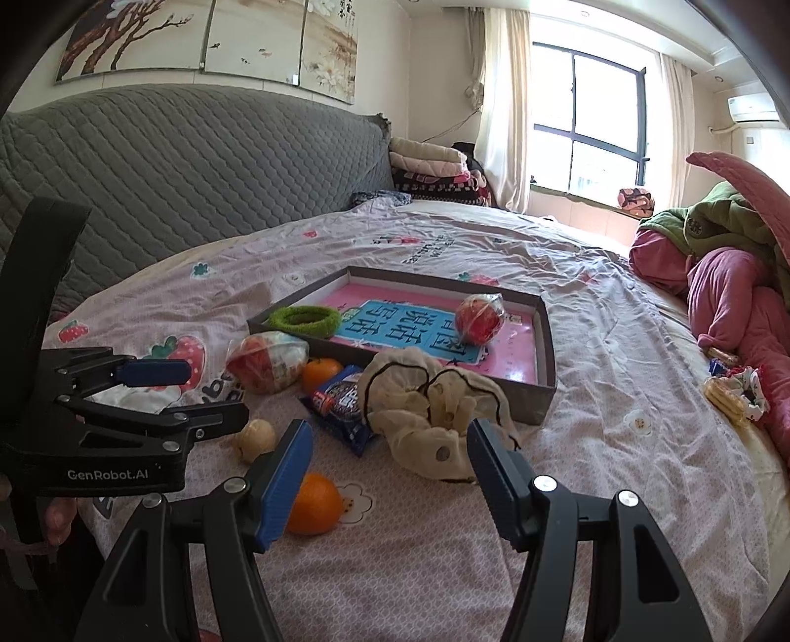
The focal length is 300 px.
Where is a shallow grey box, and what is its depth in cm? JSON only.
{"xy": [539, 391], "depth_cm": 20.9}
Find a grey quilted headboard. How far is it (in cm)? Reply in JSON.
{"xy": [173, 168], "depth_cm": 55.9}
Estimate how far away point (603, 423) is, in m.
0.218
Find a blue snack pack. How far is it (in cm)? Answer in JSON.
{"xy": [339, 399], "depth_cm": 20.8}
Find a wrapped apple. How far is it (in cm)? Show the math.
Position in the image: (478, 318)
Edge pixels: (479, 293), (481, 346)
Size in pixels = sqrt((481 - 479)**2 + (346 - 293)**2) = 53 px
Actual size ~ 5.5 cm
Depth = focal length * actual size / size in pixels = 300 * 5.5 / 53 = 31.1 cm
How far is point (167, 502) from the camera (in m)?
0.060
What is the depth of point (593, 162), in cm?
237.3
